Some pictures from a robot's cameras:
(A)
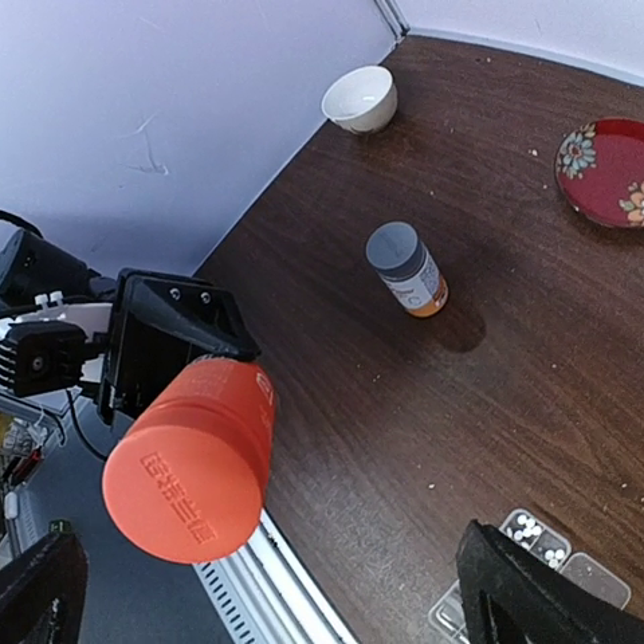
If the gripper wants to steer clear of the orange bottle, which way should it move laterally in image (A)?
right
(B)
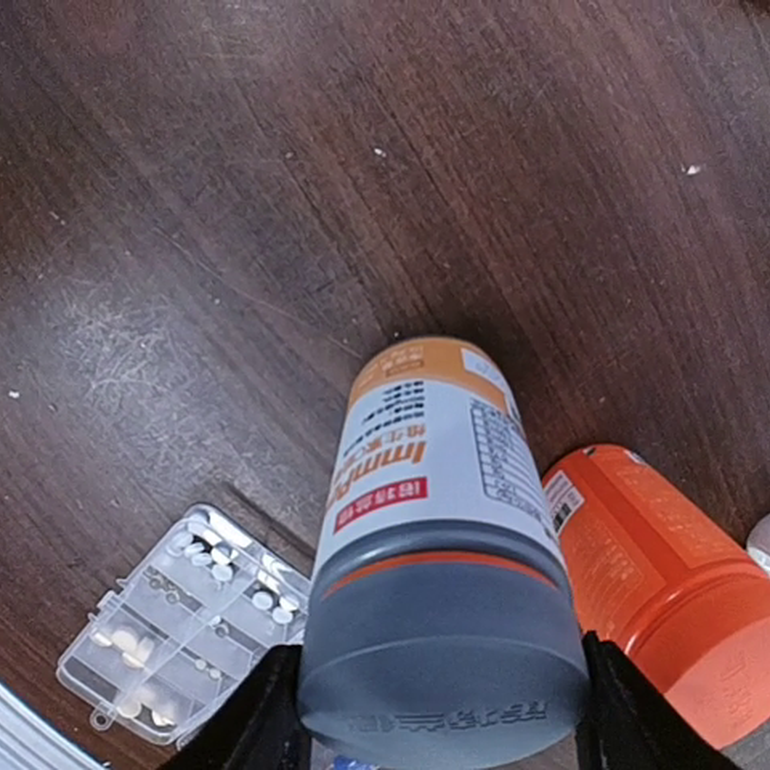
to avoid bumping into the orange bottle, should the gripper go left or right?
left
